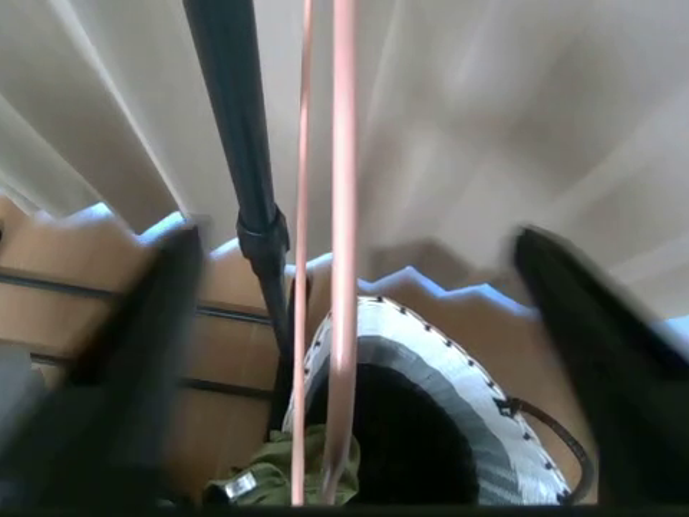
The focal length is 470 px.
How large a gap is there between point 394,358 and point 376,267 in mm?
322

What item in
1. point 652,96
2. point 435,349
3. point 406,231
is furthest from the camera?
point 406,231

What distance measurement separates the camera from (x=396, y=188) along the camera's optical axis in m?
0.72

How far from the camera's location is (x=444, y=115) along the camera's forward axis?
53.5cm

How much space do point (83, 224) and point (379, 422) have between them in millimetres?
766

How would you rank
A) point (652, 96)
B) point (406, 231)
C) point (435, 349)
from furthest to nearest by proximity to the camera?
point (406, 231)
point (435, 349)
point (652, 96)

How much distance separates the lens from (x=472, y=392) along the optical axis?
657 millimetres

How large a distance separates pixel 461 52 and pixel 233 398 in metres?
0.77

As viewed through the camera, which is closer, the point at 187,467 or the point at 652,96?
the point at 652,96

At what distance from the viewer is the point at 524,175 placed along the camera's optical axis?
2.147ft

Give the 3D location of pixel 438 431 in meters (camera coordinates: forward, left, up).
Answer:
(0.768, -0.155, -0.285)

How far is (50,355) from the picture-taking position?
36.94 inches

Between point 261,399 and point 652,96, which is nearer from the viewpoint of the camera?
point 652,96

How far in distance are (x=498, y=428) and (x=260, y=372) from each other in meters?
0.50

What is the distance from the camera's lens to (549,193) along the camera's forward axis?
69.3 cm

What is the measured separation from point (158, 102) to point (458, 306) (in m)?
0.78

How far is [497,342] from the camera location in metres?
1.07

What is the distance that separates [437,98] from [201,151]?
14.09 inches

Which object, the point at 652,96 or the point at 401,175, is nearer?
the point at 652,96

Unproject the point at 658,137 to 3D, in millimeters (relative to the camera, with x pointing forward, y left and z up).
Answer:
(555, -370, 143)

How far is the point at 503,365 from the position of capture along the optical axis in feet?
3.46

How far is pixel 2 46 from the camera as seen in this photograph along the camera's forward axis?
46.3 cm

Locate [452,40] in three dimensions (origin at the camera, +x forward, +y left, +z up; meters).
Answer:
(0.431, -0.100, 0.201)
